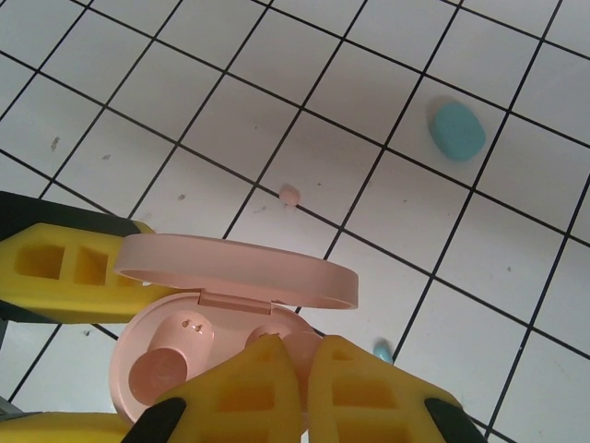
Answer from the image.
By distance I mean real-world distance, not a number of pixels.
The distance of the spot at pixel column 236, row 304 from the spot at pixel column 272, row 303 is about 1.0 centimeters.
Between the spot at pixel column 272, row 303 and the spot at pixel column 214, row 40, the lens is nearest to the spot at pixel column 272, row 303.
Looking at the spot at pixel column 413, row 201 and the spot at pixel column 60, row 274, the camera sits closer to the spot at pixel column 60, row 274.
Checking the spot at pixel column 294, row 159 against the spot at pixel column 236, row 304, the farther from the camera turns out to be the spot at pixel column 294, row 159.
The spot at pixel column 165, row 130 appears at a camera distance of 40.0 centimeters.
